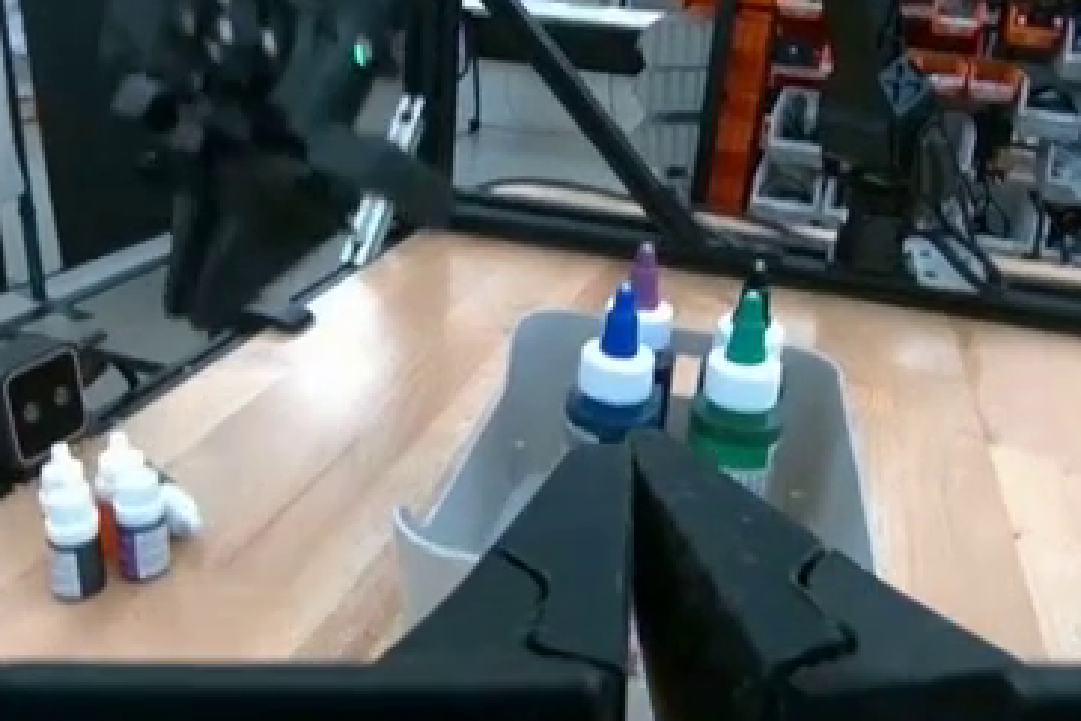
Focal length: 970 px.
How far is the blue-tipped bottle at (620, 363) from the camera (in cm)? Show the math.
Real size ≈ 2.7 cm
Edge pixels: (579, 363), (653, 363)
Size in pixels = 653 - 579 = 74 px
Depth = focal length · real size / size in pixels = 970 · 2.7 / 74 = 35.4 cm
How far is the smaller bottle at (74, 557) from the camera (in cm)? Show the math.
Real size ≈ 4.3 cm
Edge pixels: (67, 483), (79, 598)
Size in pixels = √((79 - 67)² + (598 - 483)²) = 116 px
Depth = focal length · real size / size in pixels = 970 · 4.3 / 116 = 36.0 cm
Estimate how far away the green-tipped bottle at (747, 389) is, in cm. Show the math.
Real size ≈ 2.7 cm
Edge pixels: (704, 376), (778, 399)
Size in pixels = √((778 - 704)² + (399 - 376)²) = 77 px
Depth = focal length · real size / size in pixels = 970 · 2.7 / 77 = 34.0 cm
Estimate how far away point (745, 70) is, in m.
2.412
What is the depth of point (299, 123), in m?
0.373
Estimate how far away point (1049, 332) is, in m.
0.679
